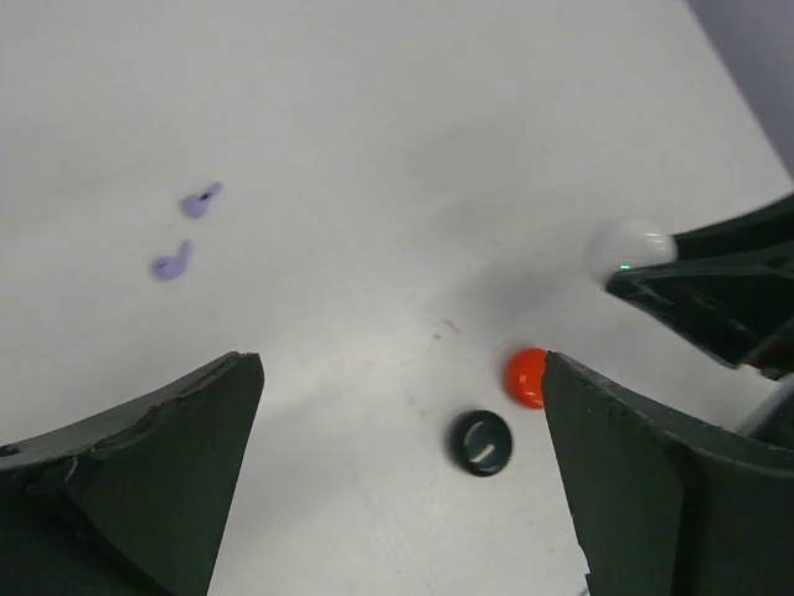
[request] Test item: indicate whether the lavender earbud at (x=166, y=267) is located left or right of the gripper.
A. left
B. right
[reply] A
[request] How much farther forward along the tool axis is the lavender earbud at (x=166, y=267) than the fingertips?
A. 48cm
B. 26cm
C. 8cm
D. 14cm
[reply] D
